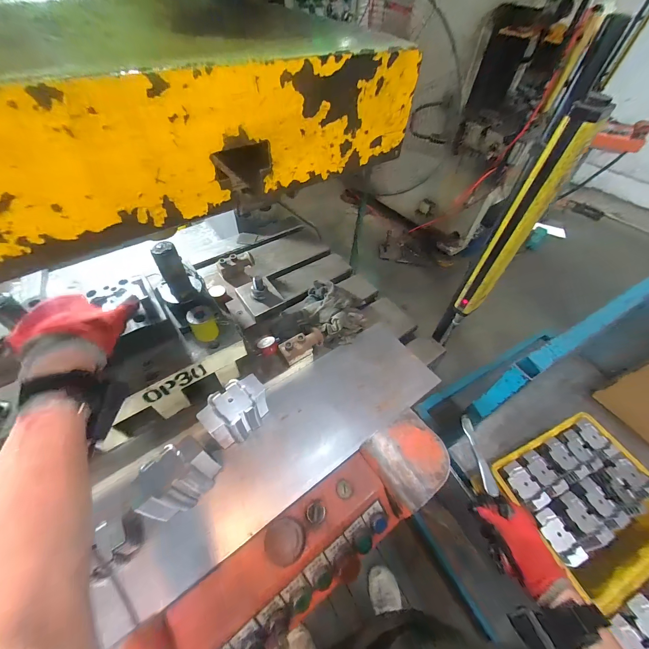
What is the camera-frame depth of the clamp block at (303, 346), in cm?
60.9
